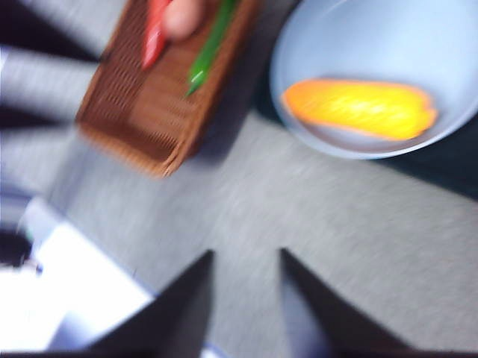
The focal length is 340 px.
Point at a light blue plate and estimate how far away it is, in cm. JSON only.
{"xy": [417, 42], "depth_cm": 31.8}
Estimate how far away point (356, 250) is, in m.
0.315
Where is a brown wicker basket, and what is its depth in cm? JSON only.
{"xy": [137, 113], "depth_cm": 47.4}
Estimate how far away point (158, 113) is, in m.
0.454
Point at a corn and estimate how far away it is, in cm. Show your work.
Pixel: (385, 110)
Endpoints: (287, 90), (435, 119)
Size in pixels = sqrt((435 - 287)^2 + (119 - 90)^2) = 151 px
Actual size ≈ 13.5 cm
Depth = focal length * actual size / size in pixels = 340 * 13.5 / 151 = 30.4 cm
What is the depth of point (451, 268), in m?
0.279
